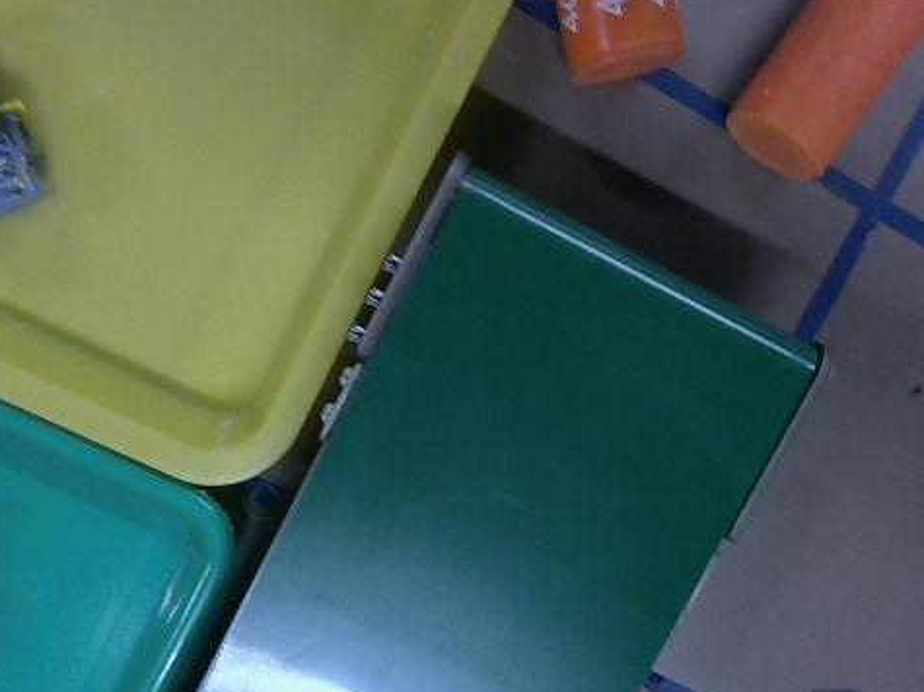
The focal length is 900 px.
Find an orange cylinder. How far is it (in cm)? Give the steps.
Pixel: (852, 34)
Edges: (788, 29), (878, 92)
Size in pixels = sqrt((878 - 788)^2 + (92 - 29)^2) = 110 px
Actual size ≈ 4.3 cm
Depth = focal length * actual size / size in pixels = 900 * 4.3 / 110 = 35.2 cm
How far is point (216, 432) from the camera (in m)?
0.372
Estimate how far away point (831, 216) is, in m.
0.401
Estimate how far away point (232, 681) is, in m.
0.330
